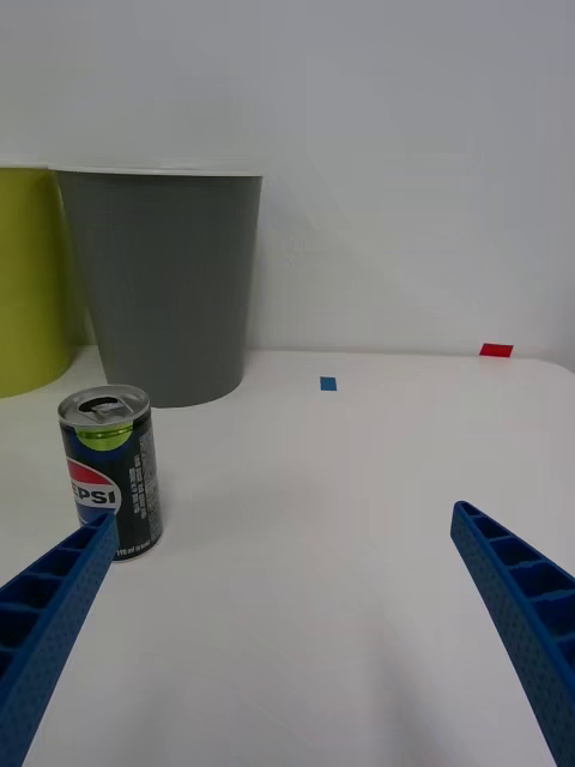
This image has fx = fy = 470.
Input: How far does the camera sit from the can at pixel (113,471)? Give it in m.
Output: 0.271 m
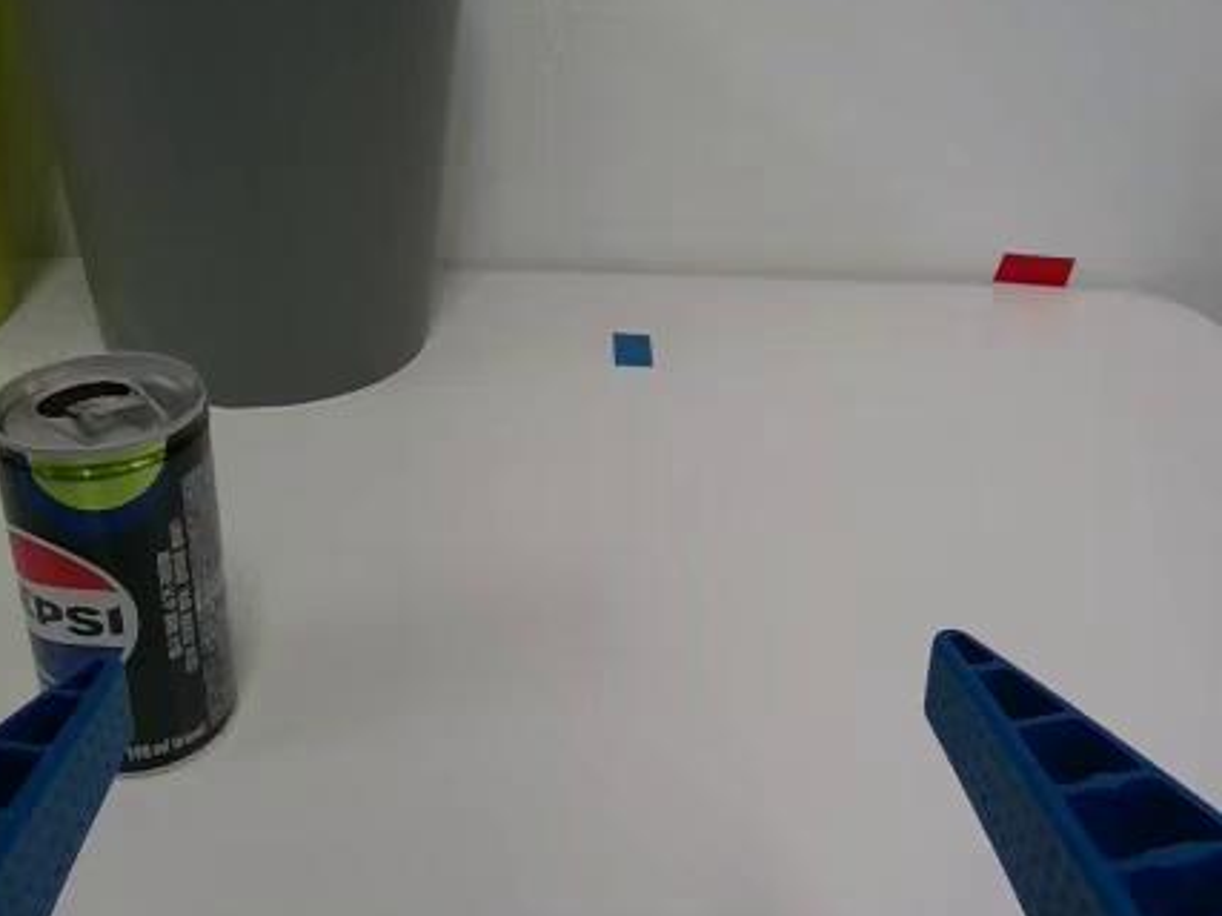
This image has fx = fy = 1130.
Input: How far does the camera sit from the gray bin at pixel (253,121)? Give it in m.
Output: 0.429 m
